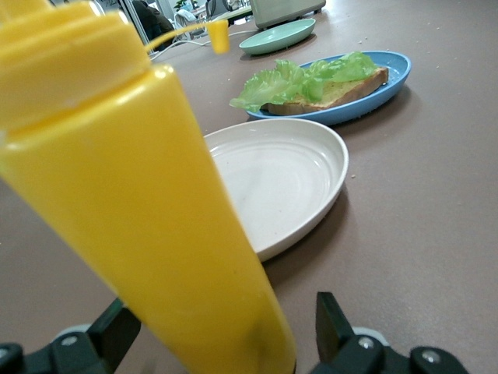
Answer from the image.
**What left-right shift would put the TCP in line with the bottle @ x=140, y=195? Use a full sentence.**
Lining my fingers up with the bottle @ x=140, y=195 takes a sideways move of 1.4 centimeters to the left.

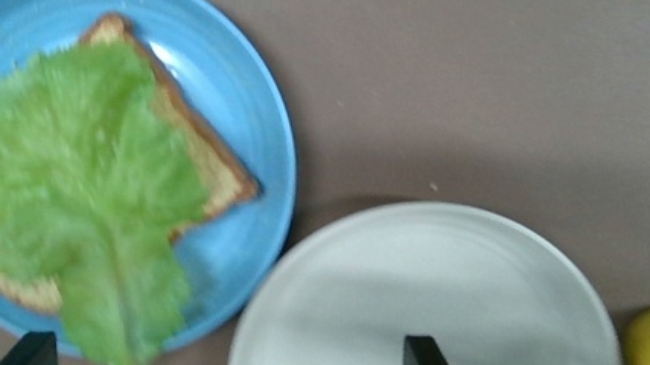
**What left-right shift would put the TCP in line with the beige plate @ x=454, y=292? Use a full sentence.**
Lining my fingers up with the beige plate @ x=454, y=292 takes a sideways move of 10.8 centimeters to the right.

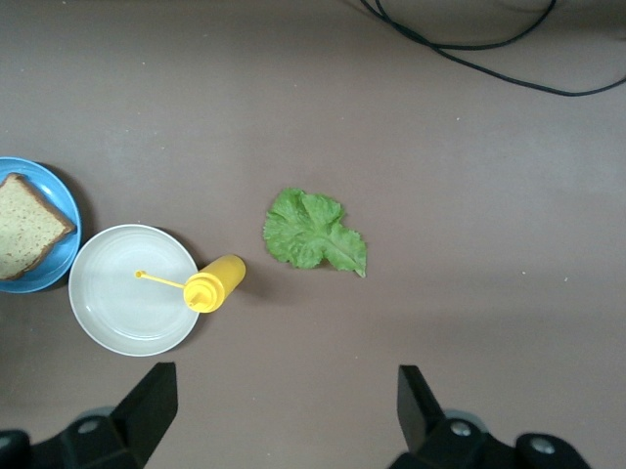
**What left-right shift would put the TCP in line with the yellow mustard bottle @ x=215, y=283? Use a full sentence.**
Lining my fingers up with the yellow mustard bottle @ x=215, y=283 takes a sideways move of 10.1 centimeters to the left.

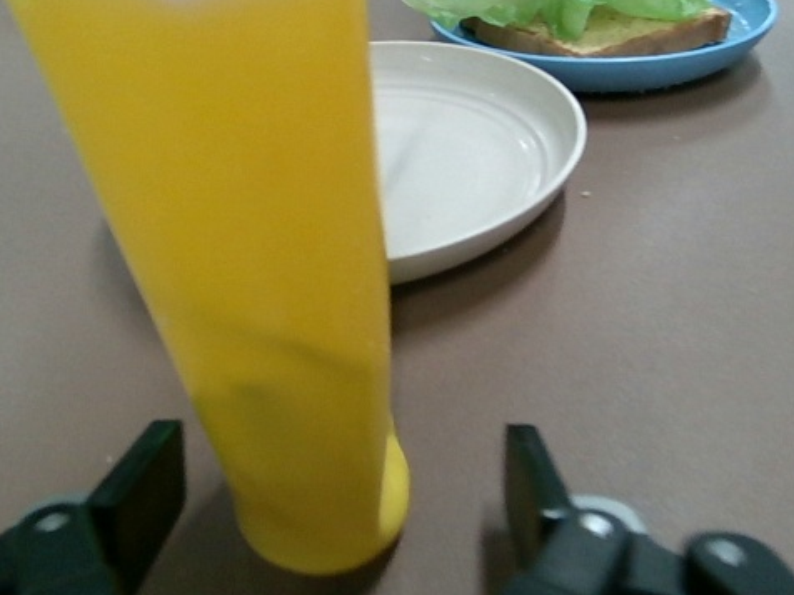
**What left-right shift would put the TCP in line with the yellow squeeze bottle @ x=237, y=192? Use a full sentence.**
Lining my fingers up with the yellow squeeze bottle @ x=237, y=192 takes a sideways move of 1.0 centimeters to the left.

